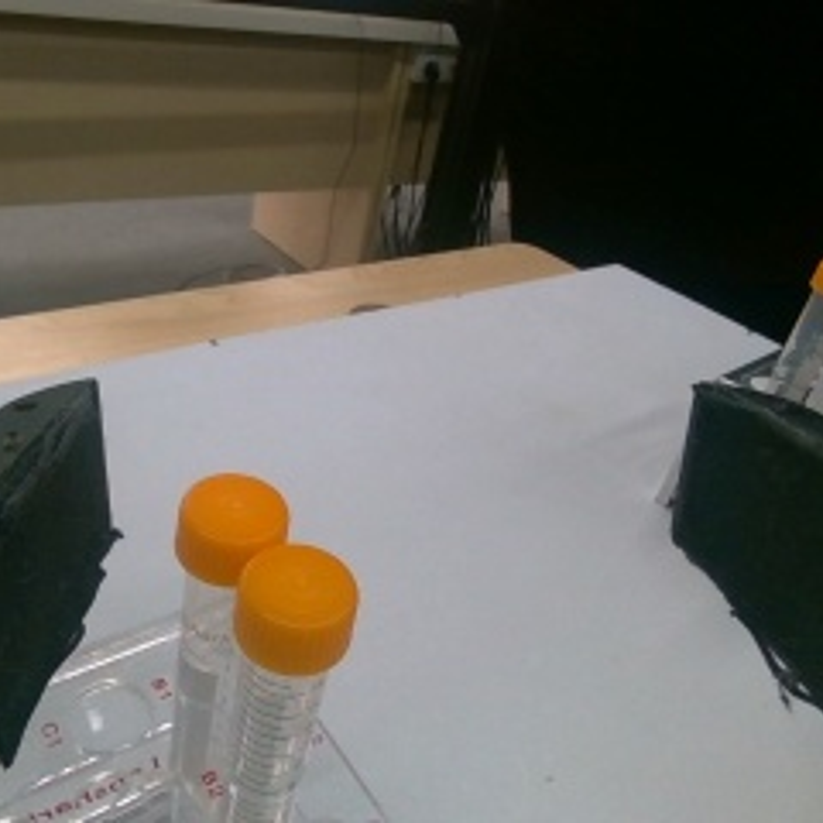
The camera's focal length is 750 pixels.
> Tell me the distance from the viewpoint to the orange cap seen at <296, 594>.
12.4 centimetres
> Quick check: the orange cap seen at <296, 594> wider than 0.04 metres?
no
